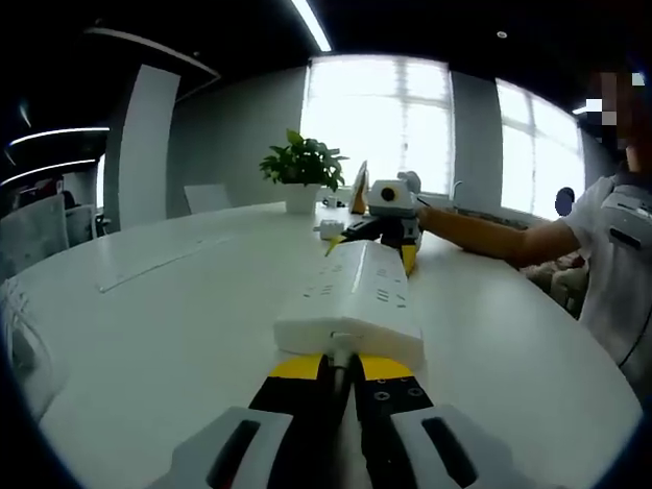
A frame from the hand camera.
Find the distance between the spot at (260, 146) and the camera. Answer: 7.9 ft
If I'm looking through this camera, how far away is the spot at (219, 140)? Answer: 8.2 ft
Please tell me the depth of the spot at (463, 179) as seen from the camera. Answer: 6.9 ft
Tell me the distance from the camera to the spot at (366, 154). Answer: 7.6 ft
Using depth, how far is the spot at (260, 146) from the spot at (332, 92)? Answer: 3.6 ft
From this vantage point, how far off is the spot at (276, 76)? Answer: 7.1 ft
